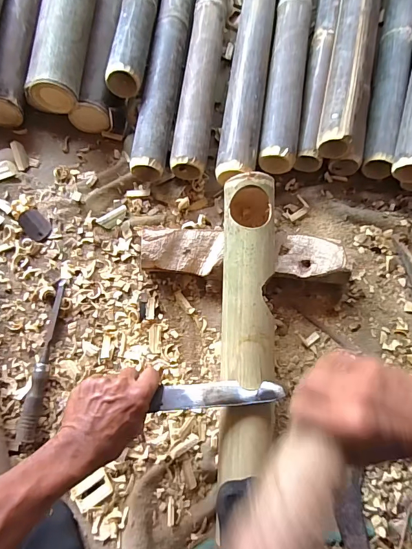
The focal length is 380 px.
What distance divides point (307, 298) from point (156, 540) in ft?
1.357

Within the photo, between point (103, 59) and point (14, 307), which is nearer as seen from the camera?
point (14, 307)

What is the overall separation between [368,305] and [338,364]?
27.4 centimetres

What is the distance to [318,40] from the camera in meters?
0.727

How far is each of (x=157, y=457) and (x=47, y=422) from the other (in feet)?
0.564

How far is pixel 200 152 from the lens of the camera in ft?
2.026

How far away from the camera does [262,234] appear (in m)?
0.535

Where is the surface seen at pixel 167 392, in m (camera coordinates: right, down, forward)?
(-0.051, 0.151, 0.480)

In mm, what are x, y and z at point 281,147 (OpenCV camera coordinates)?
(120, -206, 618)

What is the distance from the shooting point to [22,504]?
1.112 ft

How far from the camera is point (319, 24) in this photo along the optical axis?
74.3cm

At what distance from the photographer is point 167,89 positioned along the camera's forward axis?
25.64 inches

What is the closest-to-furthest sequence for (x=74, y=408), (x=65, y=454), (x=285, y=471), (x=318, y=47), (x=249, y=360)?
(x=285, y=471) < (x=65, y=454) < (x=74, y=408) < (x=249, y=360) < (x=318, y=47)

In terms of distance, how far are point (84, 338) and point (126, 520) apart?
26.2 centimetres

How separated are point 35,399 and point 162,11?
0.722 meters

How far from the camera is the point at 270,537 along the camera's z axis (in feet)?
0.964

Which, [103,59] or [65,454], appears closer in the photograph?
[65,454]

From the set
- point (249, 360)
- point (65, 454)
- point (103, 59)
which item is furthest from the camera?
point (103, 59)

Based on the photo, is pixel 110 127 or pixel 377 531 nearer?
pixel 377 531

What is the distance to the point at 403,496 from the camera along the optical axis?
55.2 centimetres

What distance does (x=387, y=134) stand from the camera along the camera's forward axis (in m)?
0.664

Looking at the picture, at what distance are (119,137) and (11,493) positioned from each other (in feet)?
1.897

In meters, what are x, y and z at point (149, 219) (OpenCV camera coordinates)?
(-0.099, -0.095, 0.643)
